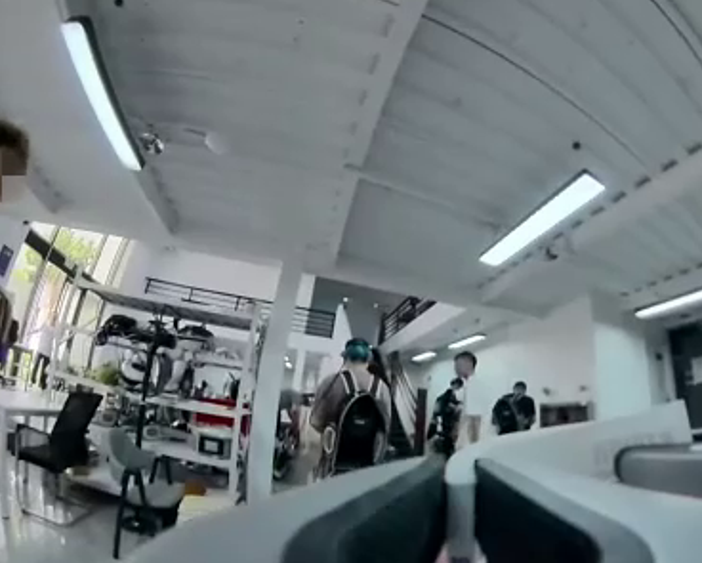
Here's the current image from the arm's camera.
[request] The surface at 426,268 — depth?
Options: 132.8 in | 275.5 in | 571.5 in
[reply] 132.8 in
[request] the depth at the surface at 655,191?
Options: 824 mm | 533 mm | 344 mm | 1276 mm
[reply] 1276 mm
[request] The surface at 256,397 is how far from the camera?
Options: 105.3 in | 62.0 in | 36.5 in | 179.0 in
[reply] 105.3 in
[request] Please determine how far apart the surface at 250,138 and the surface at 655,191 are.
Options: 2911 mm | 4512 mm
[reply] 2911 mm
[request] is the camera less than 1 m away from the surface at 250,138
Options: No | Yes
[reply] No
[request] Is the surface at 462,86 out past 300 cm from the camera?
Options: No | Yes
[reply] No
